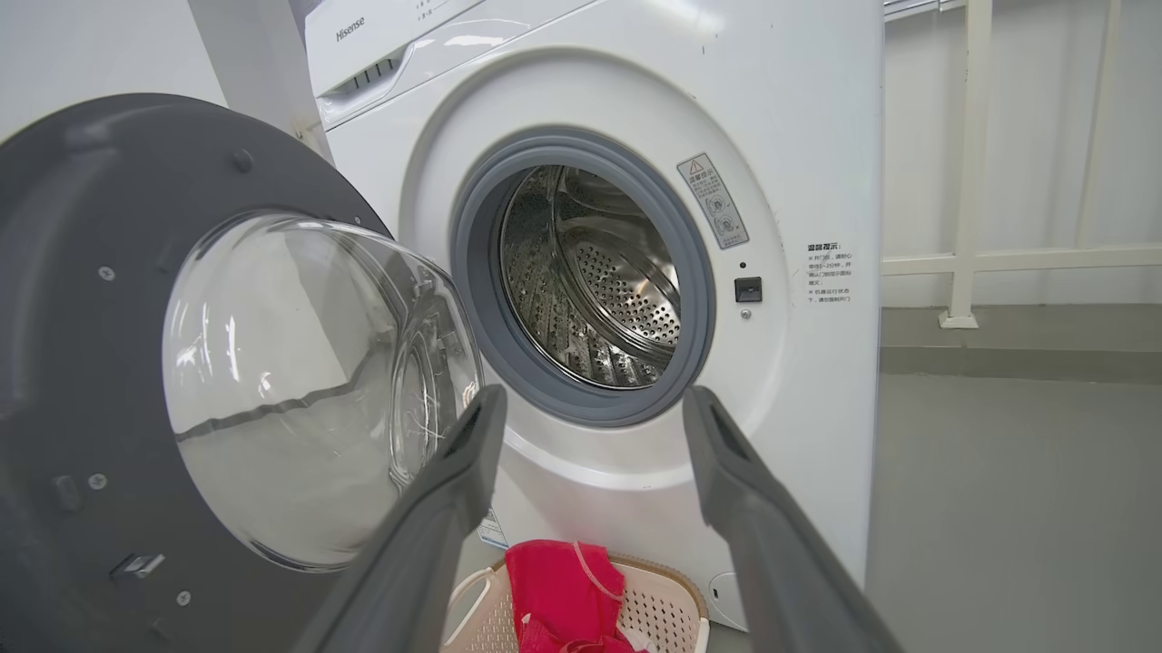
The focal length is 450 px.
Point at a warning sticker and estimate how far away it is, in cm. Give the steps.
Location: (695, 169)
Edges: (691, 159), (737, 244)
Apparent size = √((737 - 691)² + (244 - 159)²) = 97 px
Real size ≈ 7.9 cm
Distance = focal length × real size / apparent size = 450 × 7.9 / 97 = 36.6 cm
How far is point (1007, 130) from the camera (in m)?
0.922
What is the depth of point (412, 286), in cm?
41.1
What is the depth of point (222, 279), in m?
0.272
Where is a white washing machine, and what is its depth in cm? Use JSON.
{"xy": [615, 151], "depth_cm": 38.9}
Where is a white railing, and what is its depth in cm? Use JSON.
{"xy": [966, 261], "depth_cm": 99.2}
